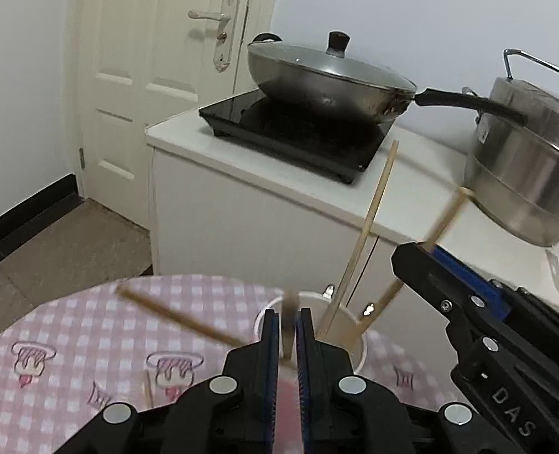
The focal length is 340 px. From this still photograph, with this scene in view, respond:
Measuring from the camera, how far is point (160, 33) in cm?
94.9

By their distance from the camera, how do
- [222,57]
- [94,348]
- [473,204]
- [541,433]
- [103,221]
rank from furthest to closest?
[103,221] → [222,57] → [473,204] → [94,348] → [541,433]

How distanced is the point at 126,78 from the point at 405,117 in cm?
97.7

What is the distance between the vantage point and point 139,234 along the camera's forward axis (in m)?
1.445

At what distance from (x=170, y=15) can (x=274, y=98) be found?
0.668 meters

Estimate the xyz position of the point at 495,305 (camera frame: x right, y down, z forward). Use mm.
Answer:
(100, 36, 132)

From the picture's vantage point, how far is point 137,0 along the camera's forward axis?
909 millimetres

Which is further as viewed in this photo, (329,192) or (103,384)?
(329,192)

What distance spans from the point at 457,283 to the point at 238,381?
0.105 m

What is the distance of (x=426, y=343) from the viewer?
47.5 cm

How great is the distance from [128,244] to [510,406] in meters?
1.492

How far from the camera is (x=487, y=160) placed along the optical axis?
1.603 ft

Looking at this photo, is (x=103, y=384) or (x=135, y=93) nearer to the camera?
(x=103, y=384)

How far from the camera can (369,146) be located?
52.2cm

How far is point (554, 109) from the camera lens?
0.370m

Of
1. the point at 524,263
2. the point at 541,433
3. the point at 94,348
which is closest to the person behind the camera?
the point at 541,433

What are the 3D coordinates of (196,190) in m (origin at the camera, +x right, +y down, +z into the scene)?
(-0.130, -0.058, 0.523)

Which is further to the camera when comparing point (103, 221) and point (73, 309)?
point (103, 221)

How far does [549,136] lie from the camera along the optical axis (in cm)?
38.7

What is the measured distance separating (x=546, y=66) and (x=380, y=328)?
0.555m

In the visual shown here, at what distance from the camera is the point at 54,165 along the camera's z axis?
1384 millimetres

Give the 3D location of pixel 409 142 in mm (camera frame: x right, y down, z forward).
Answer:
(294, -192, 720)

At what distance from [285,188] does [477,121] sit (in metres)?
0.385
